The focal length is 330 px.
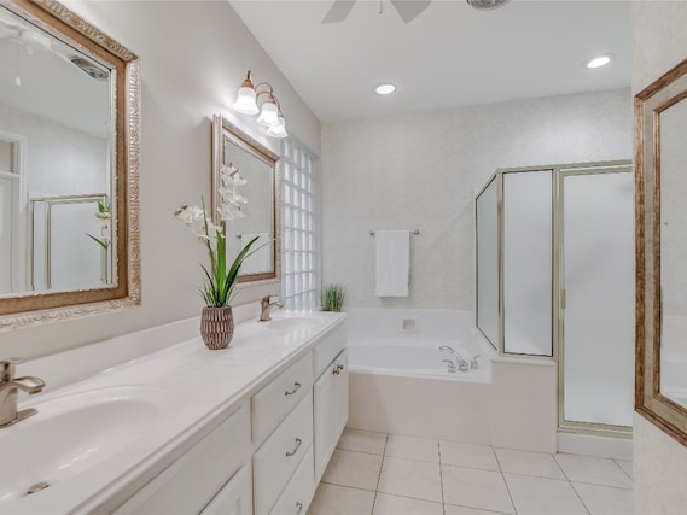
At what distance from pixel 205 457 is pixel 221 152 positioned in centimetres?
130

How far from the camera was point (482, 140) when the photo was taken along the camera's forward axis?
9.75 ft

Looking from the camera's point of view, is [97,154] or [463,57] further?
[463,57]

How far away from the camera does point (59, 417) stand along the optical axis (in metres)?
0.70

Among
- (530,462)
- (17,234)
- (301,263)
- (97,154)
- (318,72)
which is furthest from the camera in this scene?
(301,263)

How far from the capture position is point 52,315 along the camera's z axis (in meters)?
0.84

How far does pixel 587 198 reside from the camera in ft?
6.69

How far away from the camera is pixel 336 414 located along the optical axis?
5.95ft

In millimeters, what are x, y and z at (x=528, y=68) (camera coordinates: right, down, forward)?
(1296, -1337, 2392)

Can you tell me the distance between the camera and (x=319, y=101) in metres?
2.83

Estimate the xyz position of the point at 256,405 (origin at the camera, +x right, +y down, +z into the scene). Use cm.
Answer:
(-24, 41, 92)

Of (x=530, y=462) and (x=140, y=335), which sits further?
(x=530, y=462)

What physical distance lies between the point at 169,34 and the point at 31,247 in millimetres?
977

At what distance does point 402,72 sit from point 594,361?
227 cm

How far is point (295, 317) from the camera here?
183 centimetres

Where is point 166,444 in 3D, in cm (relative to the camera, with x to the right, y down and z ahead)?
(-32, 34, 58)

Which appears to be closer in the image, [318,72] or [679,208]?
[679,208]

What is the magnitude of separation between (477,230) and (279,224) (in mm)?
1646

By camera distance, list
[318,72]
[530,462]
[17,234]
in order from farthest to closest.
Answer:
1. [318,72]
2. [530,462]
3. [17,234]

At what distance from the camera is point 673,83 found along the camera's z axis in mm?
836

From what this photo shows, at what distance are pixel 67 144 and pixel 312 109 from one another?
2345 mm

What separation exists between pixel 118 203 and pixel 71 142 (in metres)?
0.20

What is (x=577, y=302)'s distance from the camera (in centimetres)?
207
